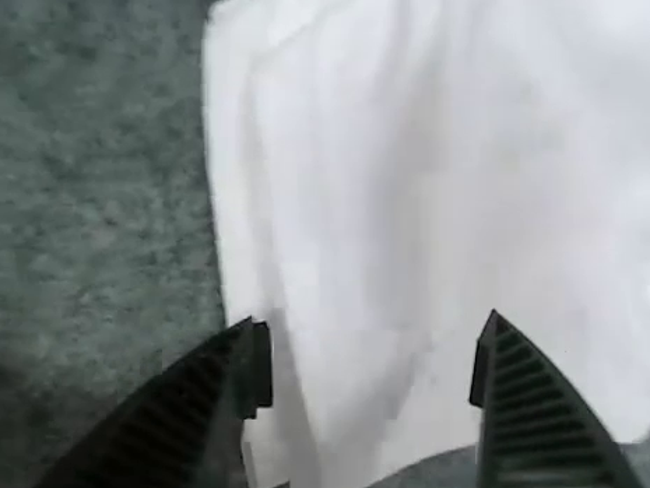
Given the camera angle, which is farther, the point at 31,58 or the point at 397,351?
the point at 397,351

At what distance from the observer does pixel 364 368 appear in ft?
0.501

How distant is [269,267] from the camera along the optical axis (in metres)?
0.136

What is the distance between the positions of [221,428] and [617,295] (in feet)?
0.372

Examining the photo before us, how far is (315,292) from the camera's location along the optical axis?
14.2 centimetres

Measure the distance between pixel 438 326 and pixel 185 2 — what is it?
0.093m

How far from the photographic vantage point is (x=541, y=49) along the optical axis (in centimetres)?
13.6

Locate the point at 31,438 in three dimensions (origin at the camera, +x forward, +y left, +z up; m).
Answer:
(0.134, 0.063, -0.041)

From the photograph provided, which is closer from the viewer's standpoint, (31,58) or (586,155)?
(31,58)

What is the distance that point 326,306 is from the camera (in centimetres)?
14.4

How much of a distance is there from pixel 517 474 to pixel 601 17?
99 mm

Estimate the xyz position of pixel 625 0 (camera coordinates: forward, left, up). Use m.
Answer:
(0.136, -0.063, 0.051)

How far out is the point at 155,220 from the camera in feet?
0.407

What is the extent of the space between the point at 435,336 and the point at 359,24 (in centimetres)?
7.6

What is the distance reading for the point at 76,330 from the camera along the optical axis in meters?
0.128

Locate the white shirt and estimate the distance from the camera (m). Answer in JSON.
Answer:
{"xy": [431, 209], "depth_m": 0.144}

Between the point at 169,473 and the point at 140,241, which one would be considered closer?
the point at 169,473

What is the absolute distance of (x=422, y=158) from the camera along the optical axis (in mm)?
139
